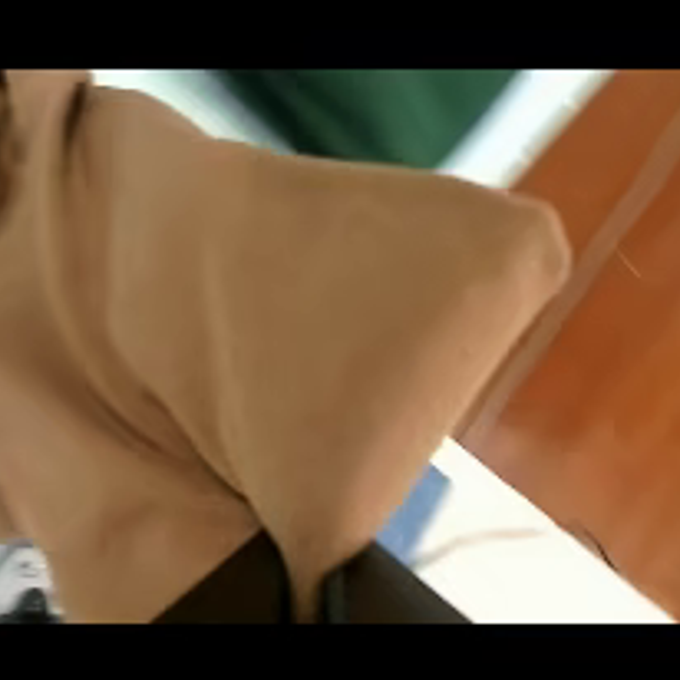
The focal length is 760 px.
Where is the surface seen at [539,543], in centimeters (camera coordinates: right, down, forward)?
(15.9, 16.2, 60.3)

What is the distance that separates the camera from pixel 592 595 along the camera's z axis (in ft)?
2.086

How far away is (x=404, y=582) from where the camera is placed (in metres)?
0.148

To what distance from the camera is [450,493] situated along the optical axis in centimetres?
55.7

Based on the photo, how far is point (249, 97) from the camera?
0.405 meters

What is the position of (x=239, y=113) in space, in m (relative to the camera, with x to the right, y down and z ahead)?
(-0.054, -0.120, 0.407)

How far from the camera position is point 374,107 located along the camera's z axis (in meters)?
0.424

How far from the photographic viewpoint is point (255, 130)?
0.409 meters

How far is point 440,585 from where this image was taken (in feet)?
1.850

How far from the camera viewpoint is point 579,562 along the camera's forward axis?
624 millimetres

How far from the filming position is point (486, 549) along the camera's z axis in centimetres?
58.1

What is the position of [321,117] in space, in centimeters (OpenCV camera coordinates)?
(-1.0, -11.9, 41.3)
